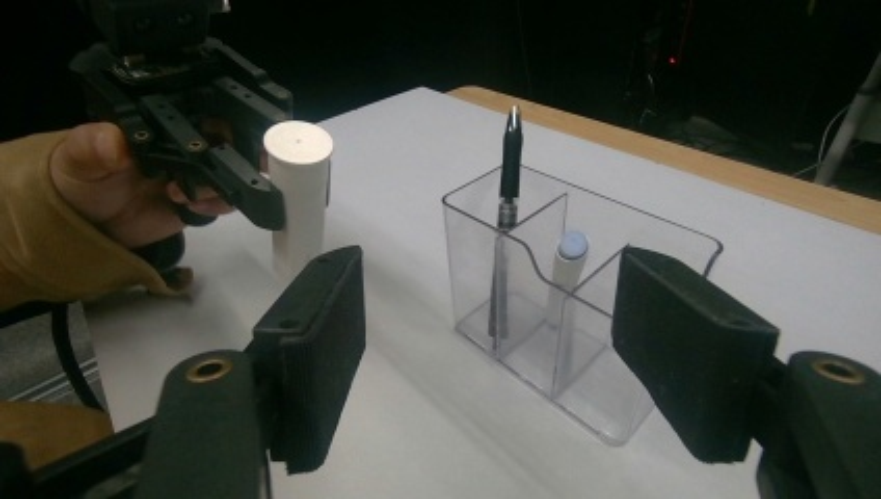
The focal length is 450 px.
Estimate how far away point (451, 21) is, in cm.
132.8
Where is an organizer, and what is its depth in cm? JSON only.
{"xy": [551, 344], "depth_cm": 23.0}
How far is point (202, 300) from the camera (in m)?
0.347
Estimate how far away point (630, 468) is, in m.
0.226
